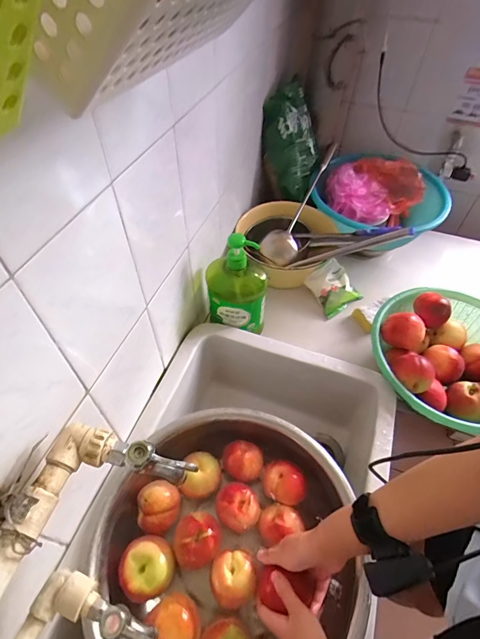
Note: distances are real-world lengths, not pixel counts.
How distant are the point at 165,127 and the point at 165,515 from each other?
556 mm

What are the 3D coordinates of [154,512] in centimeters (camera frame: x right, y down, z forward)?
(-13.2, 29.8, 55.1)

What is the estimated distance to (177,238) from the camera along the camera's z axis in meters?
0.566

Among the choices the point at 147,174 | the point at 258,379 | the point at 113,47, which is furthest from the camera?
the point at 258,379

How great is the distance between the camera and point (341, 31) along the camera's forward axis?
2.506 ft

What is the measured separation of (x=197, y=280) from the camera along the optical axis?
715 millimetres

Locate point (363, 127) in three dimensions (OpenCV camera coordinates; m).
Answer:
(0.345, -0.538, 0.999)

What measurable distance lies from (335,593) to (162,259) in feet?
1.736

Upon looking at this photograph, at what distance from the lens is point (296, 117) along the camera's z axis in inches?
33.11

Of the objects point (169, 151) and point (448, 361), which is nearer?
point (169, 151)

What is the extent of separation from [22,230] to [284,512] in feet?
1.706

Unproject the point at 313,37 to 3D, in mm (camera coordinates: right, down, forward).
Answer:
(168, -645, 817)

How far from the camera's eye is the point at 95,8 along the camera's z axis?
0.516 feet

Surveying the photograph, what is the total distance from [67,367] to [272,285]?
561mm

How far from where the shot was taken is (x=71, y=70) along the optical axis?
0.601 feet

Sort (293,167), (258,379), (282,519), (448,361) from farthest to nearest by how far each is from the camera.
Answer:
(293,167)
(258,379)
(448,361)
(282,519)

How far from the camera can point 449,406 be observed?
2.109 feet

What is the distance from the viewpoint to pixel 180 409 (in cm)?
64.5

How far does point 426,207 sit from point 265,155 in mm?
430

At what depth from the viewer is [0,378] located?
300 millimetres

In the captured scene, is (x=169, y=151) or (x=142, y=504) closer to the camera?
(x=169, y=151)

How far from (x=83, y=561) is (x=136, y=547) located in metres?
0.072

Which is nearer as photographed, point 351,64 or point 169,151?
point 169,151
